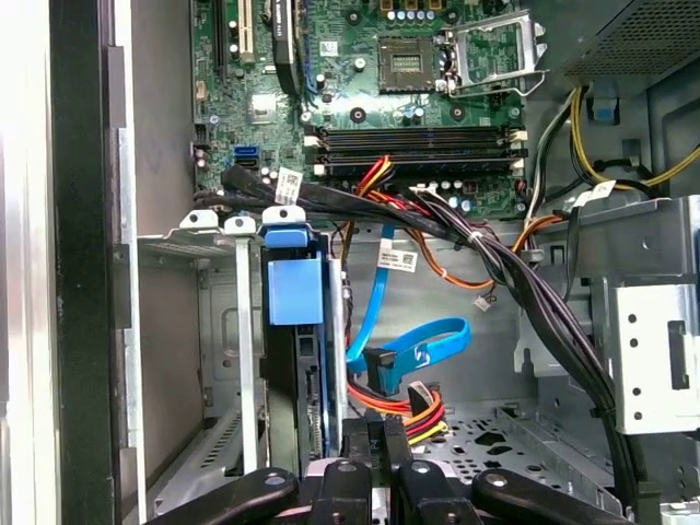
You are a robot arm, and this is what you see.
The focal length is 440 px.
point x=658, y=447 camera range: 19.5 cm
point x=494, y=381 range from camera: 33.6 cm
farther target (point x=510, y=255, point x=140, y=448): Point x=510, y=255
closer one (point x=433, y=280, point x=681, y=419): Point x=681, y=419
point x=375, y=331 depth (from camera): 33.3 cm
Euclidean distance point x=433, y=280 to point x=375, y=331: 6.0 cm
